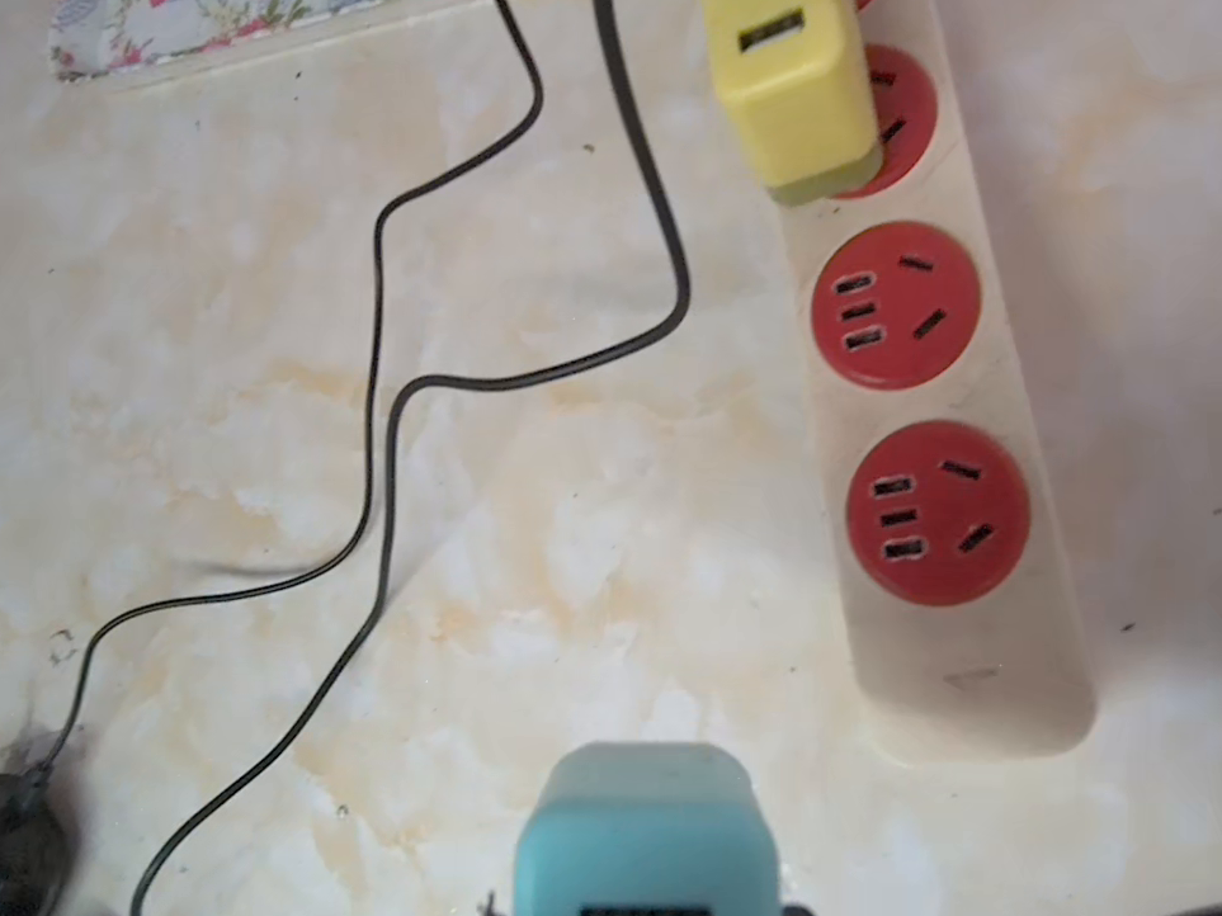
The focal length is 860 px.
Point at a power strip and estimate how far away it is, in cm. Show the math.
Location: (953, 563)
Edge pixels: (797, 277), (989, 238)
Apparent size = sqrt((989 - 797)^2 + (277 - 238)^2) = 196 px
Physical size: about 4.3 cm
Distance from the camera = focal length * physical size / apparent size = 860 * 4.3 / 196 = 18.9 cm
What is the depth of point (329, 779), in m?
0.265
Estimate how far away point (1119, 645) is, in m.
0.192
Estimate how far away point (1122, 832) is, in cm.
18.5
